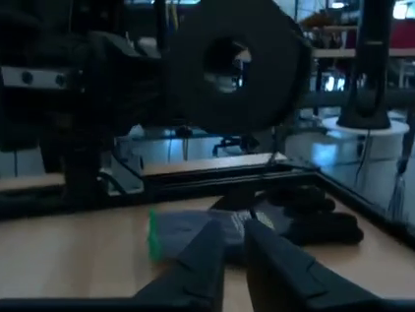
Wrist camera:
Along the direction of approach, how far does the round black disc located at x=229, y=64 lie ahead of the tips, in cm? Round it.

8 cm.

